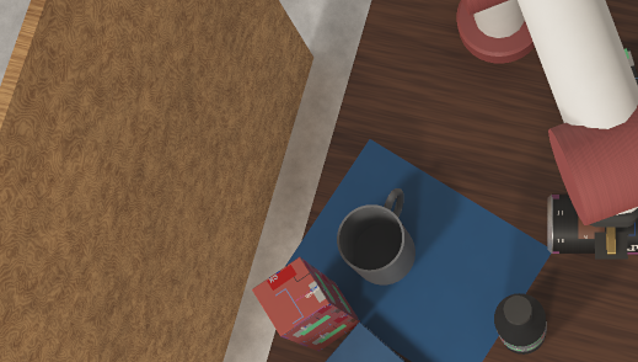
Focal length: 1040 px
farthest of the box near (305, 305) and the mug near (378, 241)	the mug
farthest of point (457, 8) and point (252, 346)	point (252, 346)
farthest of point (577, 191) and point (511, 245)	point (511, 245)
